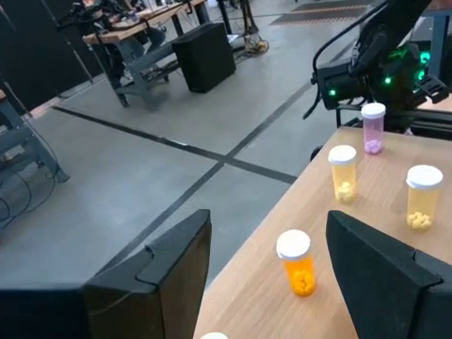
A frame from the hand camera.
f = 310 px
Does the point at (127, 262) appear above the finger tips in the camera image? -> No.
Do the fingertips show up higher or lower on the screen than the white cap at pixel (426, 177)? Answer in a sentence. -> The fingertips are lower in the picture.
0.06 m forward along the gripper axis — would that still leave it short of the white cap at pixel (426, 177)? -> yes
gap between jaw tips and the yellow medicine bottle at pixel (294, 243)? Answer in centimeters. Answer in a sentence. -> The distance separating the yellow medicine bottle at pixel (294, 243) from the fingertips is 13.6 cm.
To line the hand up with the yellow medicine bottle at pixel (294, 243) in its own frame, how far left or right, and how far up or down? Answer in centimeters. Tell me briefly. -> Move 2.7 cm right and 7.8 cm down.
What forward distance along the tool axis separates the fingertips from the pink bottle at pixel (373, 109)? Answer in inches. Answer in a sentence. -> The forward distance from the fingertips along the approach axis to the pink bottle at pixel (373, 109) is 10.4 in.
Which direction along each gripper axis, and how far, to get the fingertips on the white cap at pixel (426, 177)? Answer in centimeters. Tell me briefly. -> Go 13.9 cm right, 3.5 cm down and 14.0 cm forward.
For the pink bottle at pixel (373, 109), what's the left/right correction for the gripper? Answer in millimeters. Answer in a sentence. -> The TCP must translate sideways to align with the pink bottle at pixel (373, 109), by 138 mm right.
